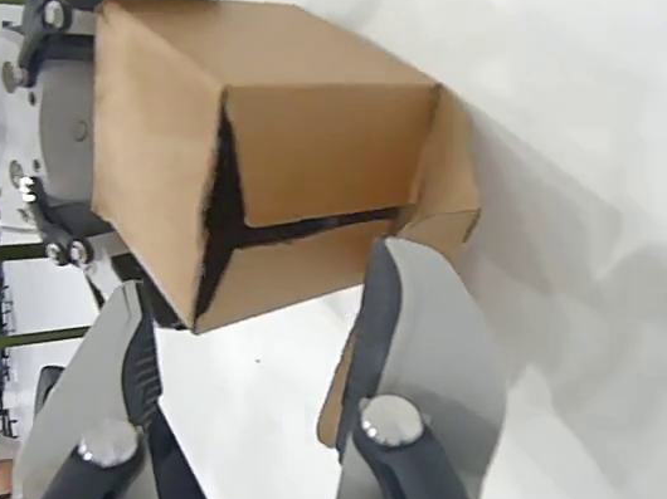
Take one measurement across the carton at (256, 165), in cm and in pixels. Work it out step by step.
True size ≈ 12.8 cm
Edges: (95, 164), (472, 168)
Size in the image = √((472 − 95)² + (168 − 164)²) = 377 px
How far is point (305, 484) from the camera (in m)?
0.316
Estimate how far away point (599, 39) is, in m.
0.138
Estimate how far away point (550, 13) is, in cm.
14.9
